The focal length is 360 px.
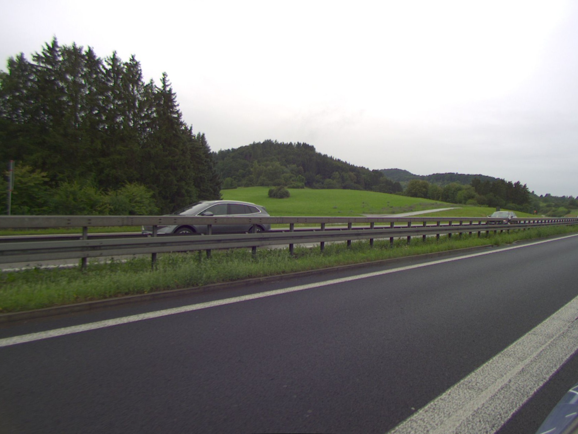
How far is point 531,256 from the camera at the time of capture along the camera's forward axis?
12.6 metres

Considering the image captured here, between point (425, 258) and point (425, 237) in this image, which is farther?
point (425, 237)

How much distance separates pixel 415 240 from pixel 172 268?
39.5ft

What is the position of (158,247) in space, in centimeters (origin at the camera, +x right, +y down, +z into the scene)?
(-268, 59, 738)

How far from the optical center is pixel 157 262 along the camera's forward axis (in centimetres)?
814

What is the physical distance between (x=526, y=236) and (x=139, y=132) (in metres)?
42.8

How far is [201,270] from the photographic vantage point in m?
7.16

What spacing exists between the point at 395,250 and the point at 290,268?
5099mm

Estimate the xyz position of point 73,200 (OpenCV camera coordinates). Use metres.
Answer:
(-18.67, -1.32, 31.22)

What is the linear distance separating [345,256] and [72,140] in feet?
140

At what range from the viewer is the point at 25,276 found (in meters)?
6.17

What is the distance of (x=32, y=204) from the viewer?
95.2ft

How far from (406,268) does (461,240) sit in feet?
25.8

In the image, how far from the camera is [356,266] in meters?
10.2

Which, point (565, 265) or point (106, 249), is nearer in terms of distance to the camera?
point (106, 249)

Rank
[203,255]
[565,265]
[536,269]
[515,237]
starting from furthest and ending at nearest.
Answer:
[515,237], [565,265], [536,269], [203,255]

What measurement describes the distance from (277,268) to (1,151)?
154 ft

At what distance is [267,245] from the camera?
36.2 feet

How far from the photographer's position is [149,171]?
44.2 m

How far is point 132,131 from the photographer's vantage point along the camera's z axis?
4320cm

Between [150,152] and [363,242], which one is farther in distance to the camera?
[150,152]

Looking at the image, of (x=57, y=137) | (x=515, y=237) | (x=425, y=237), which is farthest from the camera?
(x=57, y=137)

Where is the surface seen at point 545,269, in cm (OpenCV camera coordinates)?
(702, 138, 976)
